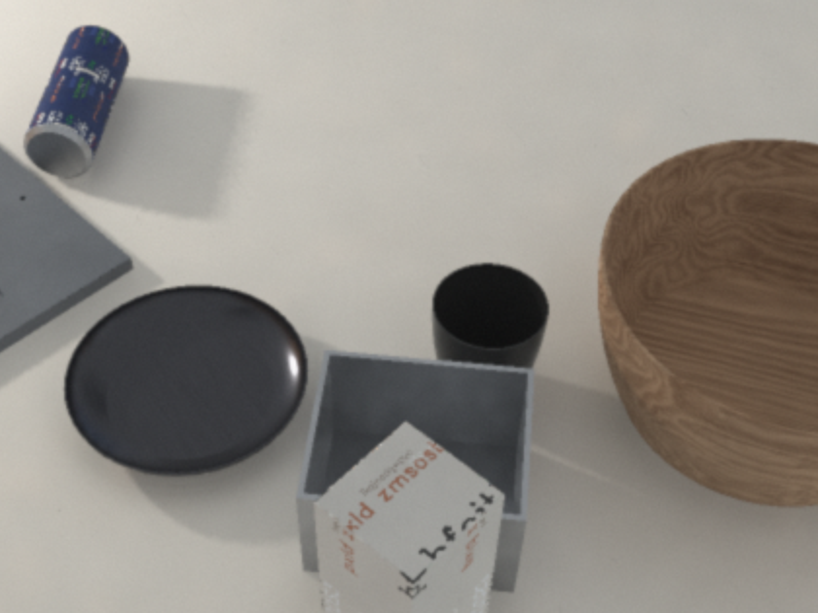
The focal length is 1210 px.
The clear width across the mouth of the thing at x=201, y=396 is 15.8 centimetres.
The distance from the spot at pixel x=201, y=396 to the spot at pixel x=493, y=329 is 20.2 centimetres.
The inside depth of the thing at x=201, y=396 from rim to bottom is 1.9 centimetres.
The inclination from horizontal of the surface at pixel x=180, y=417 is 0 degrees.
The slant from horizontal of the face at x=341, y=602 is 90 degrees.
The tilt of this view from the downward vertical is 42 degrees.
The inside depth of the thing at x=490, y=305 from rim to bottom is 8.0 centimetres.
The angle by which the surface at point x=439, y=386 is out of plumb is 0 degrees.
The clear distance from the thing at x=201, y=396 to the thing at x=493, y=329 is 8.6 centimetres.
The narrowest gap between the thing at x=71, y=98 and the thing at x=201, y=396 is 15.0 centimetres.
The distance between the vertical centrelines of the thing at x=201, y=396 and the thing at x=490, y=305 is 19.7 centimetres.
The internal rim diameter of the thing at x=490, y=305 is 7.1 centimetres.
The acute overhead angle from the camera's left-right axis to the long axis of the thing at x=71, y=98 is 85 degrees.
